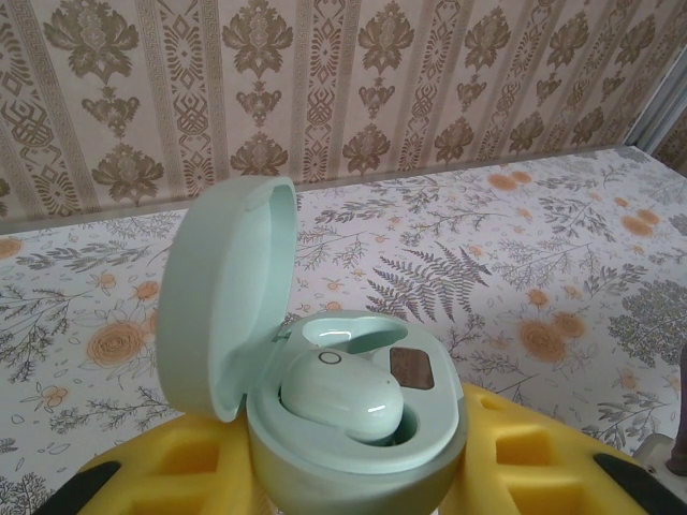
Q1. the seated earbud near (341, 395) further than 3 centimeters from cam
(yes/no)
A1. yes

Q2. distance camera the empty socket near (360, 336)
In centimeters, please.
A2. 10.4

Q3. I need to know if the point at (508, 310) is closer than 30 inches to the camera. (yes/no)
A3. yes

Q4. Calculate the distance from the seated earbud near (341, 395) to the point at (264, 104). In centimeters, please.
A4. 43.8

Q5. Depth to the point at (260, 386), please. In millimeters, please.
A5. 74

